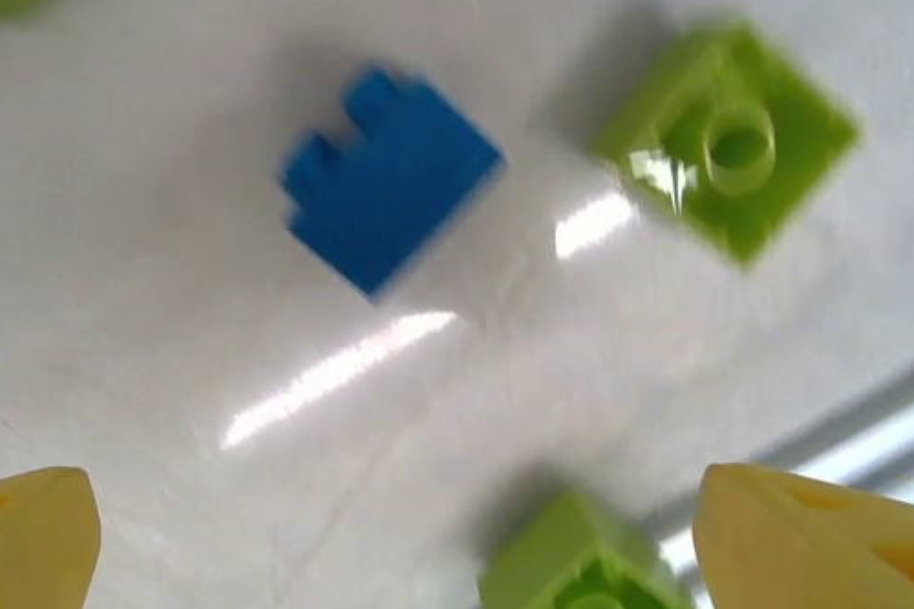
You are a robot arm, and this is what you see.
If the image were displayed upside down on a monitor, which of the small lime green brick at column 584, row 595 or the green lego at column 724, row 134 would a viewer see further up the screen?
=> the small lime green brick
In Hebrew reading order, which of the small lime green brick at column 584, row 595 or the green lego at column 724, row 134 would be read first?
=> the green lego
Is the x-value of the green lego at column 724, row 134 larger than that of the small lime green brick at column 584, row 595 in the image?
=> yes
